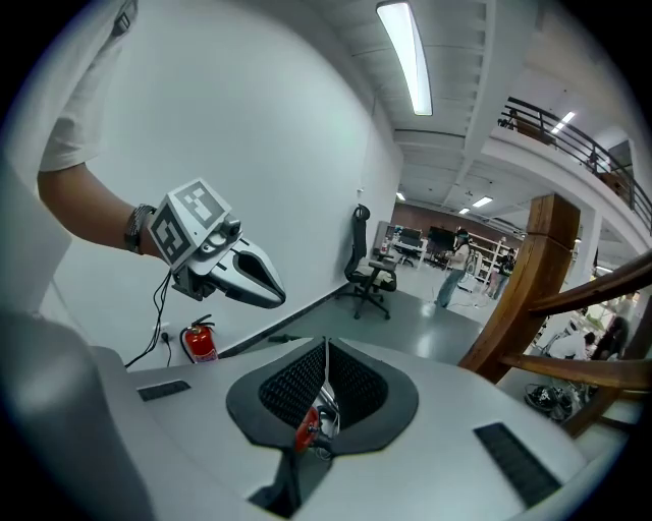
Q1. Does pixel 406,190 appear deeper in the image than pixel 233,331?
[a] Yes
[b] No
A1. [a] Yes

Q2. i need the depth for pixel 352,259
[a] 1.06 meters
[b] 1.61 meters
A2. [b] 1.61 meters

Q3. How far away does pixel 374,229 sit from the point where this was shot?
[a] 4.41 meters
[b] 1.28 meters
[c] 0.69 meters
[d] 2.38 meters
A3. [d] 2.38 meters

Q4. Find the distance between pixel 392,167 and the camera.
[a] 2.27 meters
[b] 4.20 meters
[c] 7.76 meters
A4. [a] 2.27 meters

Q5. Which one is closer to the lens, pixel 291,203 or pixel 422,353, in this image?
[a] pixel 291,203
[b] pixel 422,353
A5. [a] pixel 291,203

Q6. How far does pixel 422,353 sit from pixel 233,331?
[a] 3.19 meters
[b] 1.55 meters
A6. [b] 1.55 meters

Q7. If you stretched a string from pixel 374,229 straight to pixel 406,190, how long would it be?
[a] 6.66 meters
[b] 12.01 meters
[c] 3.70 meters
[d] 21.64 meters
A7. [c] 3.70 meters

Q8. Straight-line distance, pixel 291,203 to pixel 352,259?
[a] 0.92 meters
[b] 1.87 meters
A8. [a] 0.92 meters

